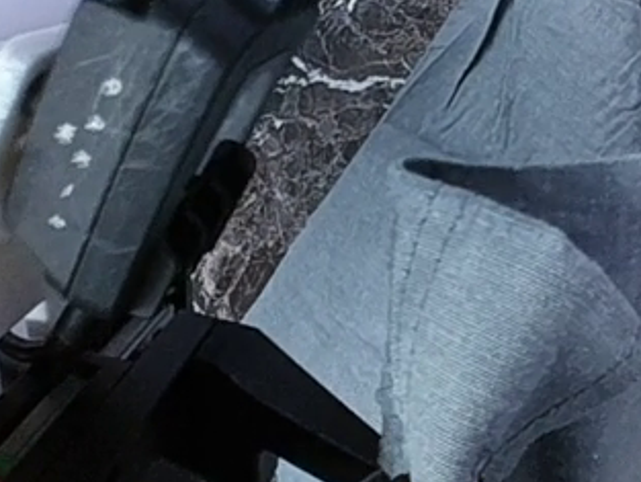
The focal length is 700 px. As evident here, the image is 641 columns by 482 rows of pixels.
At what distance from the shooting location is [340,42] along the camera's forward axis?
0.450 meters

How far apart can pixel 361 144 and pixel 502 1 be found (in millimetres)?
122

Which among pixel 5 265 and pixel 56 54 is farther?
pixel 5 265

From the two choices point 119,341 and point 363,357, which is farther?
point 363,357

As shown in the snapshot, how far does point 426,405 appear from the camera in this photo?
10.0cm

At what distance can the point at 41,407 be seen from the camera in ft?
0.371

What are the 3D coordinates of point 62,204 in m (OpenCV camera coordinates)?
(-0.033, -0.004, 0.086)

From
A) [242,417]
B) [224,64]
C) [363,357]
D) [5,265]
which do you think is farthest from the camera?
[363,357]

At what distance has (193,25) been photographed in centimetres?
7.4

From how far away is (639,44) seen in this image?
0.897 feet

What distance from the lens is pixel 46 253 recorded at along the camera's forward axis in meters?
0.090

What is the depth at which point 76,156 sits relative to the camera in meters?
0.083

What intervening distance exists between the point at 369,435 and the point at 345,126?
1.008 feet

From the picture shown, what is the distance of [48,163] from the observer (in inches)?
3.34

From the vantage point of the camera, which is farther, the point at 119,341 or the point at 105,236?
the point at 119,341

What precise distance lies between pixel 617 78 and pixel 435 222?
20.6 centimetres

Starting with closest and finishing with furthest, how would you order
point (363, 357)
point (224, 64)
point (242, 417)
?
point (224, 64) < point (242, 417) < point (363, 357)

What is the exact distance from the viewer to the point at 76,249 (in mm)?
88

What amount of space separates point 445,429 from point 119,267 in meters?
0.050

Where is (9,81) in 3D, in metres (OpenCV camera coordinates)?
(-0.039, -0.018, 0.081)

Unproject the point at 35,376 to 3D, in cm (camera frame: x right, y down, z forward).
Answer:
(-5.2, 2.5, 11.9)

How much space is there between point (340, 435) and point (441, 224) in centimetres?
4.9
